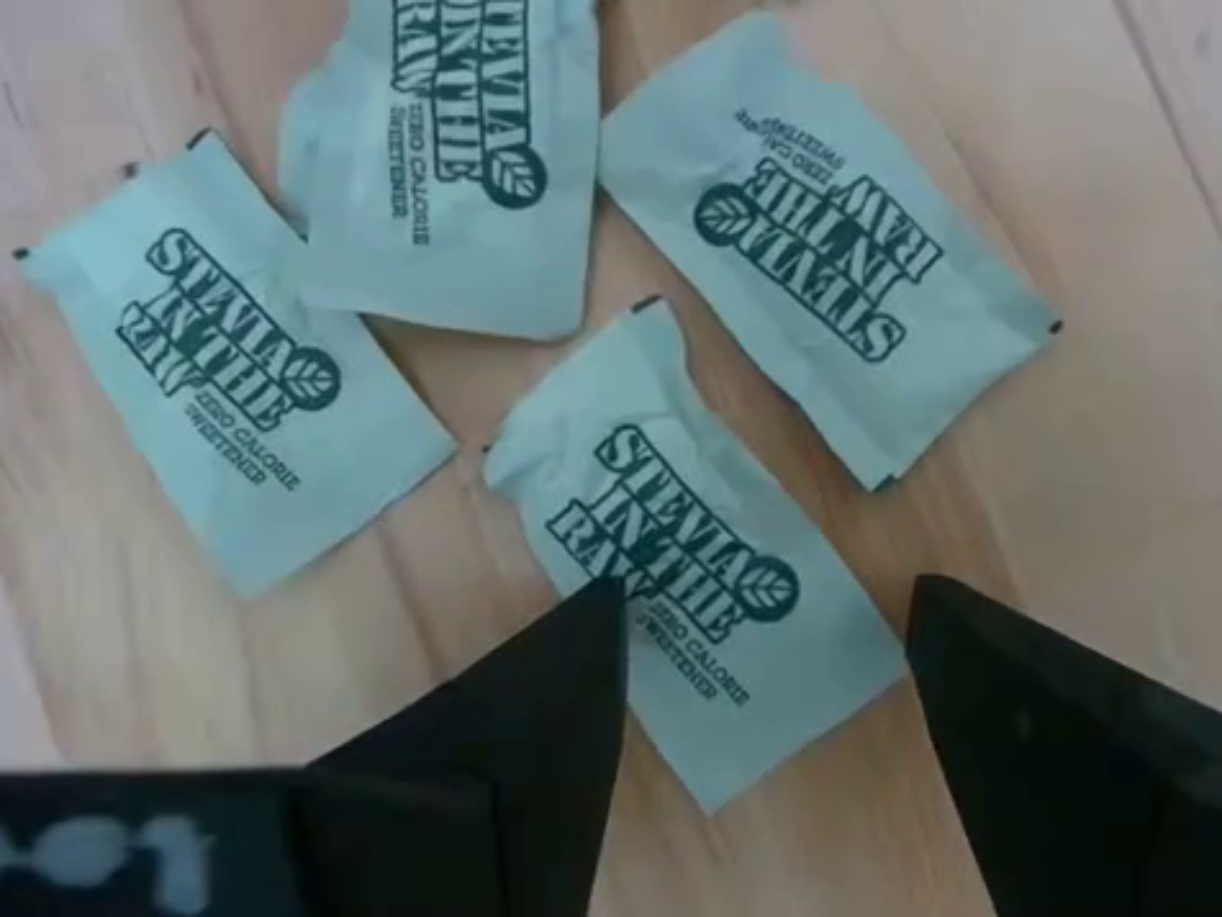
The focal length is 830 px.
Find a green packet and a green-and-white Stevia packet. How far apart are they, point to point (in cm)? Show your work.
Green packet: pixel (283, 432), depth ≈ 11.4 cm
Green-and-white Stevia packet: pixel (763, 178), depth ≈ 11.0 cm
Gap across the image ≈ 7.4 cm
Depth gap = 11.4 − 11.0 = 0.4 cm
Distance = √(gap across the image² + depth gap²) = √(7.4² + 0.4²) = 7.4 cm
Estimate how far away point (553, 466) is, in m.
0.110
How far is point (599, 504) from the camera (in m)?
0.109
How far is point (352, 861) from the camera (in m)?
0.037
